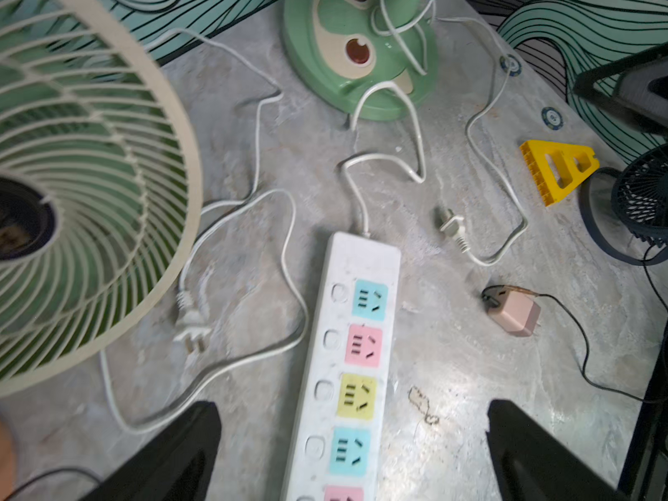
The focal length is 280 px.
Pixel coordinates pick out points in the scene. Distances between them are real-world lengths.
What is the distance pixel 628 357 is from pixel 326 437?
41.6 cm

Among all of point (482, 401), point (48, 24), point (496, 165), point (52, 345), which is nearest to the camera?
point (48, 24)

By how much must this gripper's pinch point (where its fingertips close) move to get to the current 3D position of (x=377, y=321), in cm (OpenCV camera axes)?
(3.6, 1.4, 17.6)

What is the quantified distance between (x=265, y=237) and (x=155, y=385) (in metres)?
0.15

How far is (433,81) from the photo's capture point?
0.37 metres

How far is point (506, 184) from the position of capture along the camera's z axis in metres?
0.37

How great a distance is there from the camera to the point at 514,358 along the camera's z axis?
1.049 feet

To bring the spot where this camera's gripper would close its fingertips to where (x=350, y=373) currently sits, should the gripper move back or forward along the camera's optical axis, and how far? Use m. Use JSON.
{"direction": "forward", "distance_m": 0.161}

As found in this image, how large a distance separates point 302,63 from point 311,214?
0.17 m

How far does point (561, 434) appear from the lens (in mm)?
307

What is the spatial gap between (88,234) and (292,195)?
0.17 metres

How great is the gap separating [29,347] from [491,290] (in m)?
0.42

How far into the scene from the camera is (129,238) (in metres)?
0.21

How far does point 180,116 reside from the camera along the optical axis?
20.8 centimetres

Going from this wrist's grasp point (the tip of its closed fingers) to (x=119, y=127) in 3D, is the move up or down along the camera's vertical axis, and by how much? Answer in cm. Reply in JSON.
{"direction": "up", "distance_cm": 12.0}

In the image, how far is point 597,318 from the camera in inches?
13.94

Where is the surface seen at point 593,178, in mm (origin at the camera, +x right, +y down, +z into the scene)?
(396, -103, 399)

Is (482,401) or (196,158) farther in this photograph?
(482,401)

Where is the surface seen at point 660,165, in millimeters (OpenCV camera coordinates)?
(440, -107, 347)

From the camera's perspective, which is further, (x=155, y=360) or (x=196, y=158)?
(x=155, y=360)

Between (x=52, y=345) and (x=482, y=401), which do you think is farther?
(x=482, y=401)

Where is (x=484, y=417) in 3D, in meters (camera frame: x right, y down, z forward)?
(0.167, 0.173, 0.297)

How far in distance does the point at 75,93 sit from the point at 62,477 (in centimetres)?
25.9

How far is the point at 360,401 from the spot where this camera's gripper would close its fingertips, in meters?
0.17

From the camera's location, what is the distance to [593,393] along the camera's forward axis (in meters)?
0.33

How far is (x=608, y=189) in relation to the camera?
41.0 cm

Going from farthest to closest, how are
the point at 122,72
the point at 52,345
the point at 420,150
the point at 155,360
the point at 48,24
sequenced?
1. the point at 420,150
2. the point at 155,360
3. the point at 52,345
4. the point at 122,72
5. the point at 48,24
